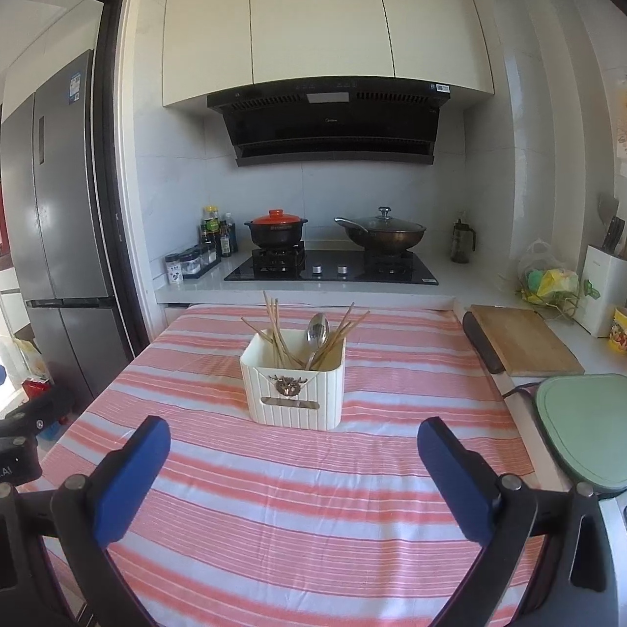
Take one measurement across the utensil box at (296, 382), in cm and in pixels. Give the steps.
Actual size: about 15.6 cm
Edges: (243, 379), (343, 386)
Size in pixels = sqrt((343 - 243)^2 + (386 - 379)^2) = 100 px
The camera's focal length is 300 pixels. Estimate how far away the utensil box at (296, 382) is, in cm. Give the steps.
Distance = focal length * actual size / size in pixels = 300 * 15.6 / 100 = 46.8 cm
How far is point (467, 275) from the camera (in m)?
1.01
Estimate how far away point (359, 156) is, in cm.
112.3
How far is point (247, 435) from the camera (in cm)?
48.5
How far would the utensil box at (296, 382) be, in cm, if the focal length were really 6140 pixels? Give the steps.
Distance = focal length * actual size / size in pixels = 6140 * 15.6 / 100 = 957.8 cm
